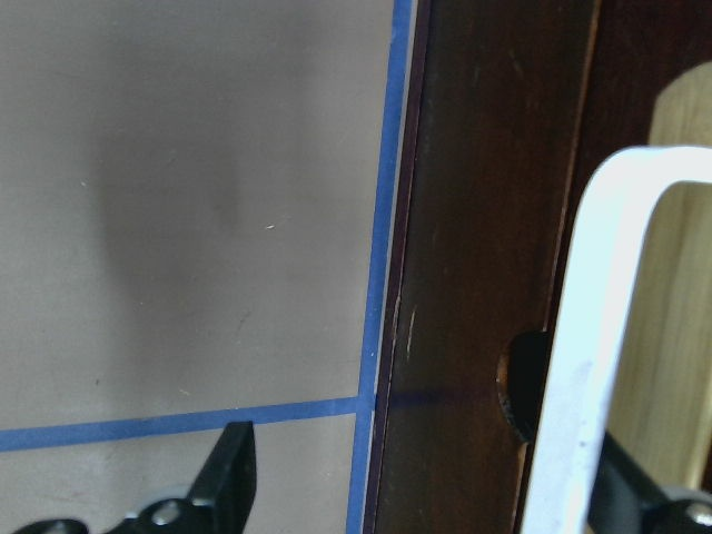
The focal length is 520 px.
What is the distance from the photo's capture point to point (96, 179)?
0.222m

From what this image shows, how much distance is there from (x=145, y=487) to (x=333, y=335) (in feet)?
0.392

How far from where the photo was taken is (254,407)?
10.68 inches

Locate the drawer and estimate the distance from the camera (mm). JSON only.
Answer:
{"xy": [478, 223], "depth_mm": 217}

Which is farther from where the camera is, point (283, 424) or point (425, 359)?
point (283, 424)

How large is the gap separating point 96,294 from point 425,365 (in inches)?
6.12

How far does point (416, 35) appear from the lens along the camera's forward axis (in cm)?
25.6

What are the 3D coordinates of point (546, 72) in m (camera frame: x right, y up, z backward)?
(0.064, 0.068, -0.183)

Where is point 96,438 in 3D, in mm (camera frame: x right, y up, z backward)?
(-127, -82, -246)

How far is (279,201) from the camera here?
9.96 inches

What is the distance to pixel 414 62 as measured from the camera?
259 mm

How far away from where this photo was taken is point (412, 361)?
10.46 inches

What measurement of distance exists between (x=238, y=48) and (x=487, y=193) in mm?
127

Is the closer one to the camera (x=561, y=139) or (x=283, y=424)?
(x=561, y=139)

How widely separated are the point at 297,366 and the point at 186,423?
0.061 metres

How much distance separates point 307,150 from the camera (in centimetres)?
25.2

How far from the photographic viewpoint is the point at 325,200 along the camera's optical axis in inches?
10.31

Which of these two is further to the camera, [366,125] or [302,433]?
[302,433]
